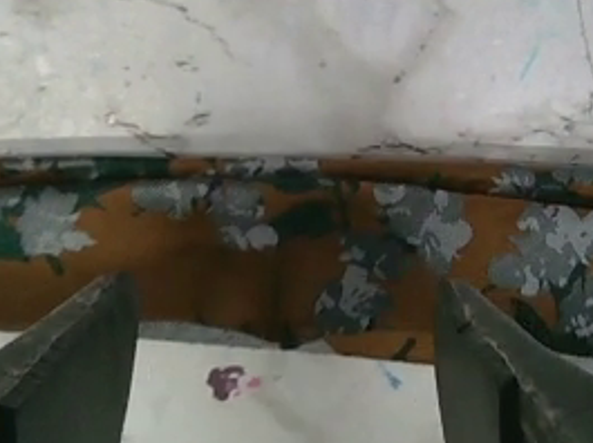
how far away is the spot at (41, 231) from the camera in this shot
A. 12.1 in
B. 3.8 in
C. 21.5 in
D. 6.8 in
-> D
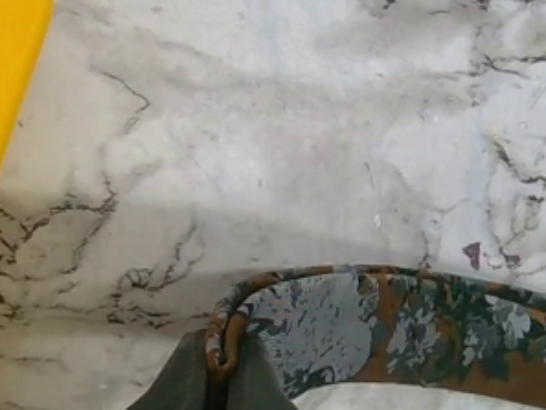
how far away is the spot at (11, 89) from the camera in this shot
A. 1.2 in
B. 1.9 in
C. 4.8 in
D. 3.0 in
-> C
